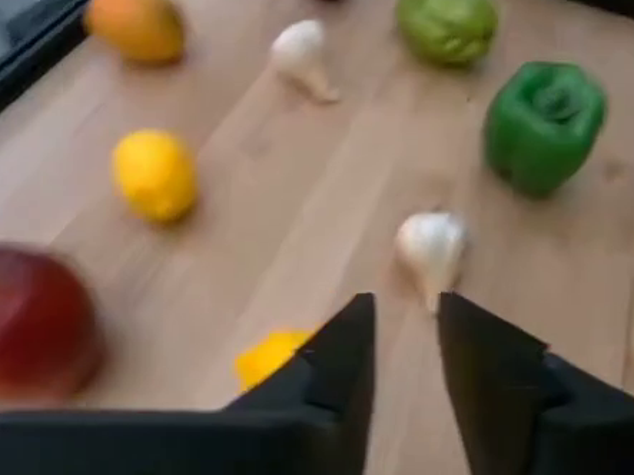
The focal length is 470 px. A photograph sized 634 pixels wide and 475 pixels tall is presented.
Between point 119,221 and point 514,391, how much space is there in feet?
1.052

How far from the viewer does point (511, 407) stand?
65 mm

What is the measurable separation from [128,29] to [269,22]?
0.131m

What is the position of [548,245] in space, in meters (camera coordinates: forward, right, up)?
(0.319, 0.167, -0.006)

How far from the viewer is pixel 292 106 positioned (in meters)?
0.391

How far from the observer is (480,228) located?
327 mm

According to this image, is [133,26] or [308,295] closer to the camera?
[308,295]

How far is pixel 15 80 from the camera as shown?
39.5 cm

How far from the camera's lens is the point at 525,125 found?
29.0 cm

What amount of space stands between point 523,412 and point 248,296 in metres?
0.254

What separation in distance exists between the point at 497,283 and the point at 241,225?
0.182m

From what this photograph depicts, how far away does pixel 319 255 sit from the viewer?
31.9cm

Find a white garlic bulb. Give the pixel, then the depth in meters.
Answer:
(431, 246), 0.279 meters

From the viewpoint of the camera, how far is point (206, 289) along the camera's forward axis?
308mm

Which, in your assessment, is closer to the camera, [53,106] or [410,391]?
[410,391]

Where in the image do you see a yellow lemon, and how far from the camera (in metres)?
[272, 354], 0.238 metres

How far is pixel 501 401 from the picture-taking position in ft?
0.227

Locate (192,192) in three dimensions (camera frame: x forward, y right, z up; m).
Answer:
(0.322, -0.083, 0.030)

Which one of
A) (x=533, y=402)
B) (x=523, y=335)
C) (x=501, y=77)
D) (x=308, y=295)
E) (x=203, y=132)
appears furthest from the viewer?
(x=501, y=77)
